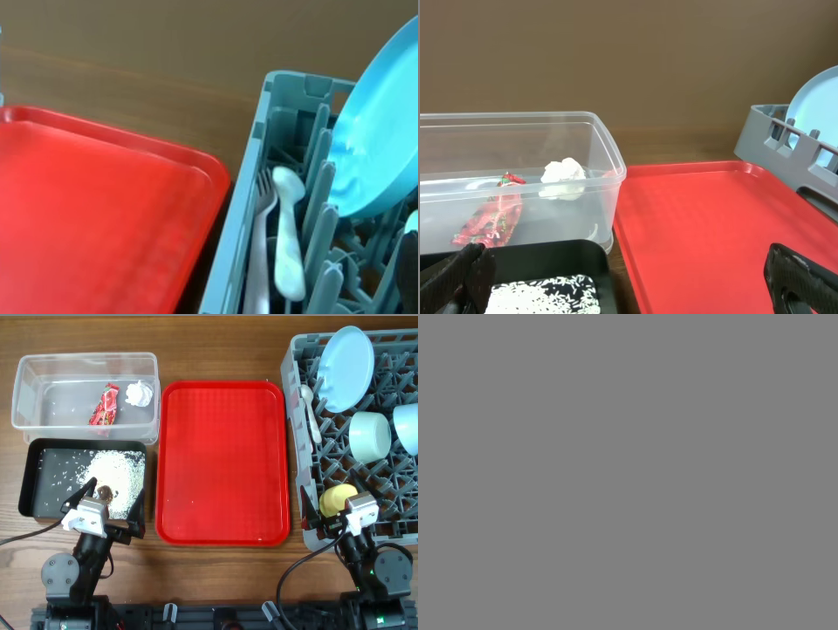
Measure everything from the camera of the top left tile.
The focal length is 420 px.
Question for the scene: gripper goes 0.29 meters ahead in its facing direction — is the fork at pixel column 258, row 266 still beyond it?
no

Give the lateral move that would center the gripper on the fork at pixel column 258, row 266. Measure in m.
right: 0.043 meters

